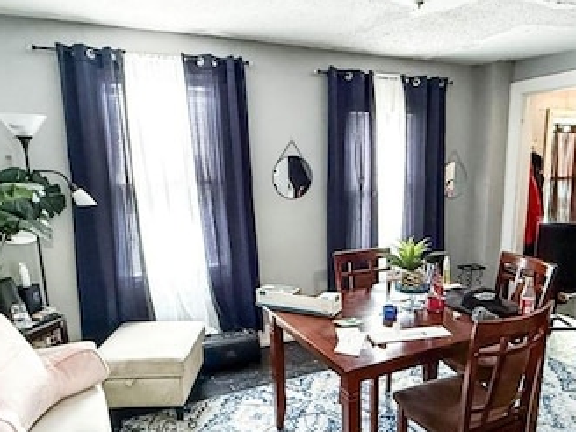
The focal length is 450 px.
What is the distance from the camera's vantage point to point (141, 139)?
3.16 m

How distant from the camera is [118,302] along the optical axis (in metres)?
3.10

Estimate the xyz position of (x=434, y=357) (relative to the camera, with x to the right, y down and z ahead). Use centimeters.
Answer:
(61, 59, 176)

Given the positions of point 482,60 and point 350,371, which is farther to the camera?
point 482,60

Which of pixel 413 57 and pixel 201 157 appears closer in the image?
pixel 201 157

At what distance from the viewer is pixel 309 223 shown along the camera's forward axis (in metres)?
3.72

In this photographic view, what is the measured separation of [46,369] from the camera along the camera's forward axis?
1.97 metres

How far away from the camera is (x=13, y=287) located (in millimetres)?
2622

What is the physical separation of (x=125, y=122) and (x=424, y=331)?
91.4 inches

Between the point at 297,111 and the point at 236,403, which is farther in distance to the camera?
the point at 297,111

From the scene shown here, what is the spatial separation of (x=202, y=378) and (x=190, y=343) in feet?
1.73

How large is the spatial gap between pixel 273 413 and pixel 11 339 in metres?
1.40

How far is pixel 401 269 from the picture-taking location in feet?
8.11

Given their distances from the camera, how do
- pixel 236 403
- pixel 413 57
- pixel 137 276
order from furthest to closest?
pixel 413 57 > pixel 137 276 > pixel 236 403

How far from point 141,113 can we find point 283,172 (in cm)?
111

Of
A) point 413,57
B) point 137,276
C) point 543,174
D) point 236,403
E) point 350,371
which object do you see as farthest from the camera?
point 543,174

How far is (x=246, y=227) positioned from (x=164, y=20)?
4.71ft

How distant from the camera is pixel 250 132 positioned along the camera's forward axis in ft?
11.4

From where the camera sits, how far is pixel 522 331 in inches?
58.0

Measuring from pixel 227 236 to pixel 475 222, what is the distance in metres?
2.57

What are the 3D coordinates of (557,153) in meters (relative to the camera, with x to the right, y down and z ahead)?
(3.08, -0.68, 4.99)

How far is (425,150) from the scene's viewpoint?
4.02 m

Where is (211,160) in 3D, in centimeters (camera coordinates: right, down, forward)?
(-53, -37, 331)
